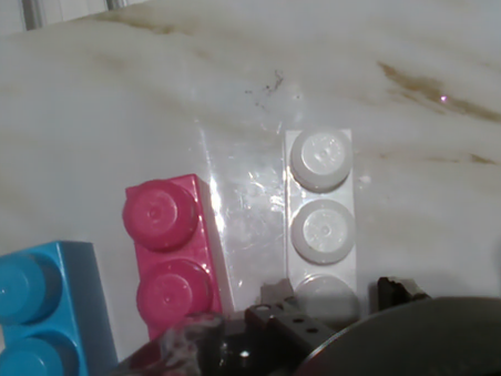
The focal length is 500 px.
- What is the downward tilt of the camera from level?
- 82 deg
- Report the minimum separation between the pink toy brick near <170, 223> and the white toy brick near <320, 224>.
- 0.028 m
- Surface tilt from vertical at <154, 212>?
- 87 deg
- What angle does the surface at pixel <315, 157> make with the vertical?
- 86 deg
